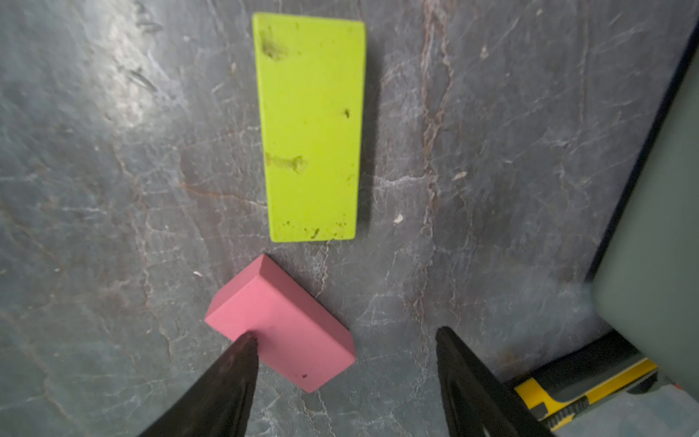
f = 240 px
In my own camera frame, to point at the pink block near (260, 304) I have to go up.
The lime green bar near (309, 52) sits 3.8 inches from the gripper's fingertips.
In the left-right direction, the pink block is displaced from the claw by 1.2 inches left.
